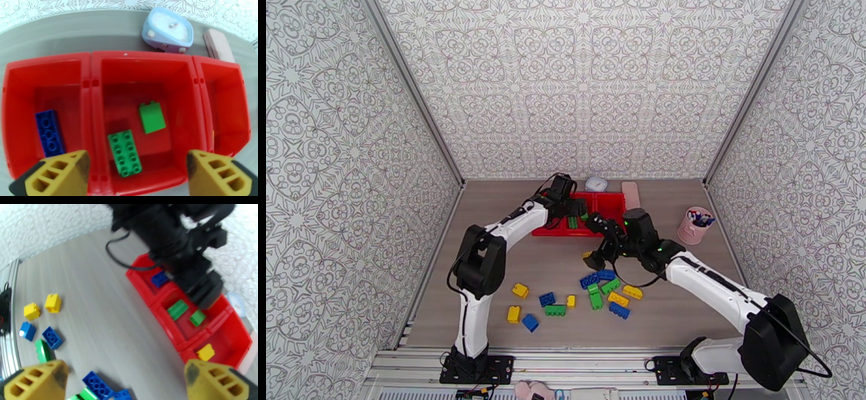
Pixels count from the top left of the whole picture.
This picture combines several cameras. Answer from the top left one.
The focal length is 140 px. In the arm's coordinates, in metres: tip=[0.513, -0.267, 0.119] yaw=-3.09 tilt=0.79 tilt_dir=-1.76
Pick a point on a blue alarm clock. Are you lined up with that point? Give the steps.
Blue alarm clock: pixel (168, 31)
Spot straight below the gripper: (122, 147)
Offset right in the image ≈ 0.072 m
Offset up in the image ≈ 0.186 m
Image right, in the arm's axes = (cos(yaw), sin(yaw)) = (cos(-3.09), sin(-3.09)) = (-0.999, -0.052)
Image up, in the arm's axes = (-sin(yaw), cos(yaw)) = (0.052, -0.999)
Move = offset right * image right + offset up * image up = 0.072 * (-0.999, -0.052) + 0.186 * (0.052, -0.999) = (-0.062, -0.190) m
Target = tip + move = (0.513, -0.267) + (-0.062, -0.190) = (0.451, -0.457) m
Length of the move = sqrt((-0.062)^2 + (-0.190)^2) = 0.200 m
Lined up (within 0.02 m)? 0.200 >= 0.02, so no
